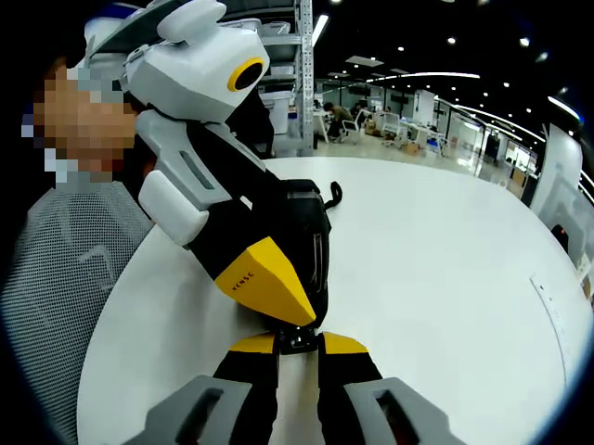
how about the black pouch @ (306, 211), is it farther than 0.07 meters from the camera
Yes

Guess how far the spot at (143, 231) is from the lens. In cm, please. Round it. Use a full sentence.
The depth of the spot at (143, 231) is 23 centimeters.

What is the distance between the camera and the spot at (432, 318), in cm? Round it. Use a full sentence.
Seen from the camera, the spot at (432, 318) lies at a depth of 13 centimeters.

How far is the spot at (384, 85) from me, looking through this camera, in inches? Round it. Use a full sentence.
Relative to the camera, the spot at (384, 85) sits at a depth of 155 inches.

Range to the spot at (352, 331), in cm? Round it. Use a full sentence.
The z-distance from the camera to the spot at (352, 331) is 13 centimeters.

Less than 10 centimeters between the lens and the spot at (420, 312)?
No

